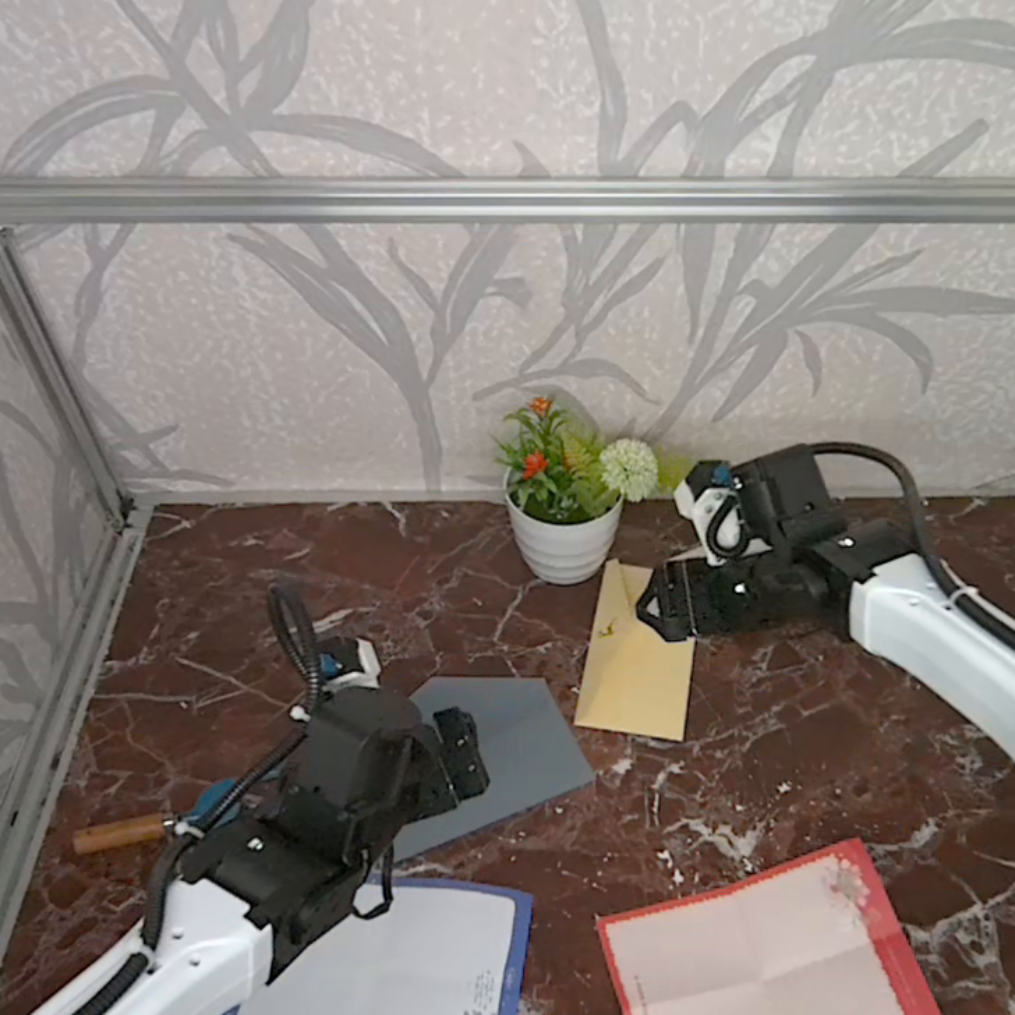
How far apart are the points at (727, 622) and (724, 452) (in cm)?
43.3
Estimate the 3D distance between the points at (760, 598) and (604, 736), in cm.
29.2
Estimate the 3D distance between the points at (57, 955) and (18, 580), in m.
0.401
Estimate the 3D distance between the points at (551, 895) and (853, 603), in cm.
41.4
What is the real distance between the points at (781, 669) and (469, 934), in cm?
42.4
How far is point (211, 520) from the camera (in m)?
1.217
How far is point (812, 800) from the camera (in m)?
0.979
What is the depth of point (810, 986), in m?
0.872
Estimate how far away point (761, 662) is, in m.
1.082
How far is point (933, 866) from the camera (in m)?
0.942
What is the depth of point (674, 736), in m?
1.016
